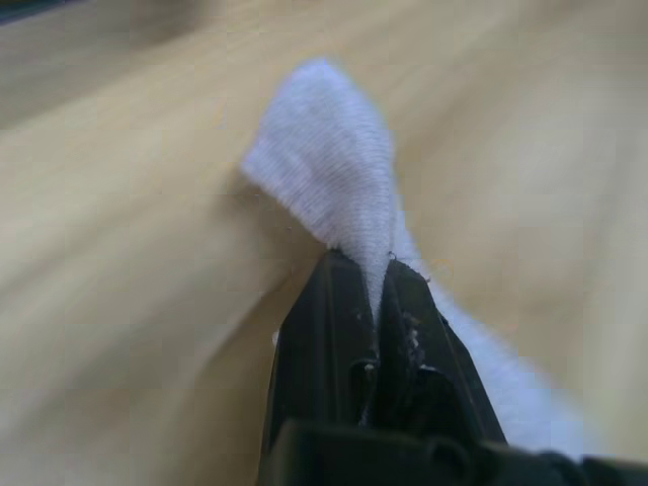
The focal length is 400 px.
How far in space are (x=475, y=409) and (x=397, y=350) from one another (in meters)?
0.014

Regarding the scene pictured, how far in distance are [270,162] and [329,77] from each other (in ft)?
0.080

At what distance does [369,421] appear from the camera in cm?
6.9

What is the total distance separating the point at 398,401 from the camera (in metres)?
0.063

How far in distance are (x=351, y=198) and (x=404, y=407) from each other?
43 mm

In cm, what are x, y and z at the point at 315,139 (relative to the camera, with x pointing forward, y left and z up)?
(9.0, 0.1, 2.3)

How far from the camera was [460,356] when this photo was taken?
2.64 inches

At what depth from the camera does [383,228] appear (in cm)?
8.4

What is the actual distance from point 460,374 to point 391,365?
0.036 ft

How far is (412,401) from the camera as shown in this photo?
0.063 m

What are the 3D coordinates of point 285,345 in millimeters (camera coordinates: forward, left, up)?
(69, 6, -18)

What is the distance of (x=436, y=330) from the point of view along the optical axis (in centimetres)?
6.8

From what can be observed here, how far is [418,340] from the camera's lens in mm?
65

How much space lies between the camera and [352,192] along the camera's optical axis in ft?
0.282

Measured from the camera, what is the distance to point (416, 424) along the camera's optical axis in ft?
0.211

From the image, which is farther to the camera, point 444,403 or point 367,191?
point 367,191

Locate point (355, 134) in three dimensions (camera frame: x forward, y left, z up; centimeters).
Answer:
(8.6, -0.8, 2.3)

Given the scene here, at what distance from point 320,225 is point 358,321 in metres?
0.031
